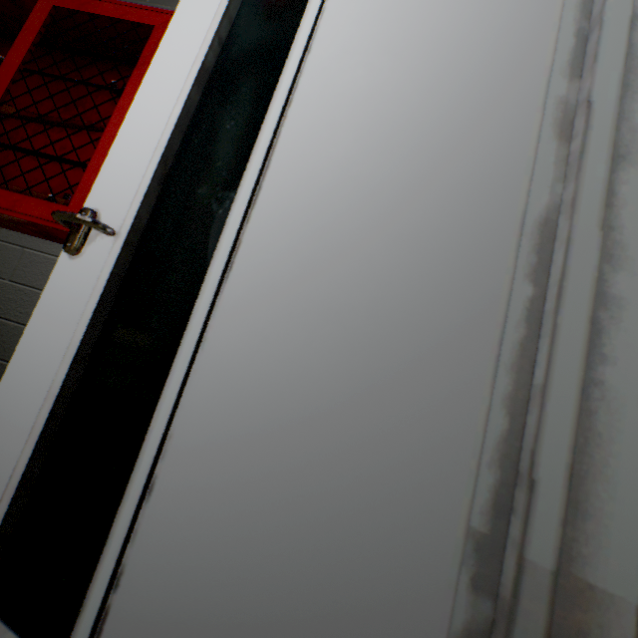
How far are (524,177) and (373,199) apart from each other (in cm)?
24

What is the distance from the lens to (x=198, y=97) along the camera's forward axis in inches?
32.3

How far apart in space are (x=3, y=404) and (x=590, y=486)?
1.13 metres

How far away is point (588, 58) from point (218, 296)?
2.73 feet

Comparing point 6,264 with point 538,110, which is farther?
point 6,264

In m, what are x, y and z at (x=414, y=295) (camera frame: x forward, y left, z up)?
(0.51, -0.15, 0.04)

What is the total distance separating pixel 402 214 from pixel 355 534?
0.50 m

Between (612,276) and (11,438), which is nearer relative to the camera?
(612,276)

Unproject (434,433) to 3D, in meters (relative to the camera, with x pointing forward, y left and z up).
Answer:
(0.45, -0.16, -0.16)

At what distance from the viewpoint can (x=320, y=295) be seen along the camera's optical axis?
0.55 metres

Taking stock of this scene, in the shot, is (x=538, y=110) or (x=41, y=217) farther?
(x=41, y=217)

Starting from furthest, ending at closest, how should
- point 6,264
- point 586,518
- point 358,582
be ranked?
point 6,264 → point 586,518 → point 358,582

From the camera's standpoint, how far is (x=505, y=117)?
0.54 metres

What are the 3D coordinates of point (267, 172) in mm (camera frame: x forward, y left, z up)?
(664, 107, 304)

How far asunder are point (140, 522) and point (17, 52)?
192 centimetres

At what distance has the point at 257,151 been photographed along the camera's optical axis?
0.67 meters

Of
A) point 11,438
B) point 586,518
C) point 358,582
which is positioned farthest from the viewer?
point 11,438

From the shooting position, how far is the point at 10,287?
145cm

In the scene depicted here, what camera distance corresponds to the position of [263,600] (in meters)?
0.45

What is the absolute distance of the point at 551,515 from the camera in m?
0.44

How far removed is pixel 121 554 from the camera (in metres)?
0.52

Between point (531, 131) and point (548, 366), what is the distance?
38 centimetres

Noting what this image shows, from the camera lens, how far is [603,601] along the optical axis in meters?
0.44
